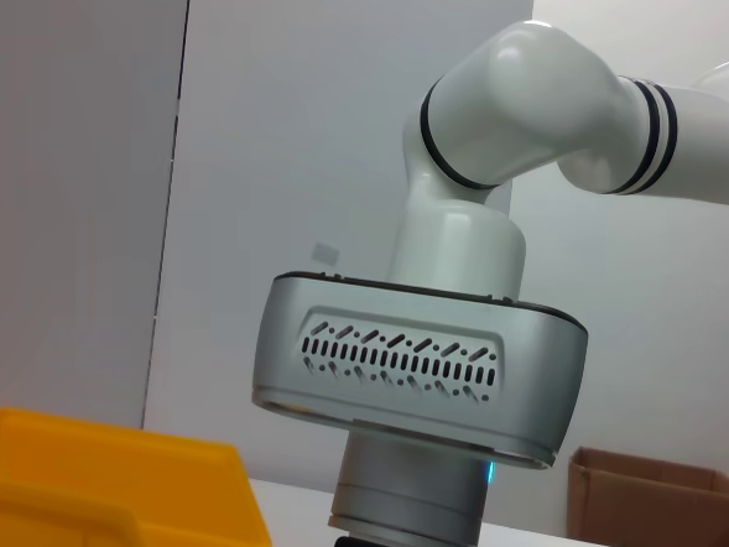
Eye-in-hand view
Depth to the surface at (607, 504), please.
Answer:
Approximately 231.2 cm.
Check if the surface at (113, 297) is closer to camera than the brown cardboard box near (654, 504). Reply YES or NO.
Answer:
YES.
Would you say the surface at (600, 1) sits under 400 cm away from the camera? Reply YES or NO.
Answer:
YES.
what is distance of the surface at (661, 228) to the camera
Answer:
Approximately 246.5 cm.
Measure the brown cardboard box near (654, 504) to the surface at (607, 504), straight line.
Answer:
Approximately 13.3 cm.
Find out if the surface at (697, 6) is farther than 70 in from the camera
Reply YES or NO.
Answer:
YES.
